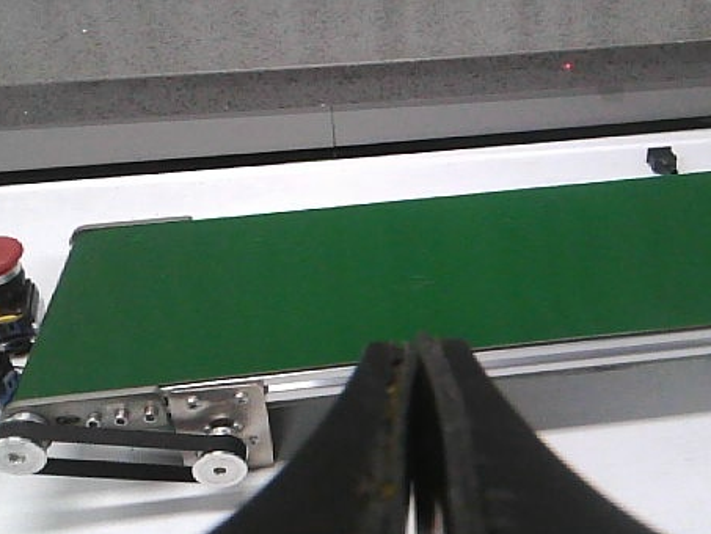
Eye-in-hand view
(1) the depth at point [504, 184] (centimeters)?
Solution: 66 cm
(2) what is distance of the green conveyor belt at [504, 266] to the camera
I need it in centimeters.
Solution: 47 cm
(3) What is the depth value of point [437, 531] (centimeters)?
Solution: 10 cm
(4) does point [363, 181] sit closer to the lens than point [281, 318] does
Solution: Nope
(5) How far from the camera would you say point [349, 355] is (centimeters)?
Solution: 42 cm
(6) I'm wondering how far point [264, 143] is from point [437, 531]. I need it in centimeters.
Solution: 63 cm
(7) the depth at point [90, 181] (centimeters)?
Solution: 71 cm
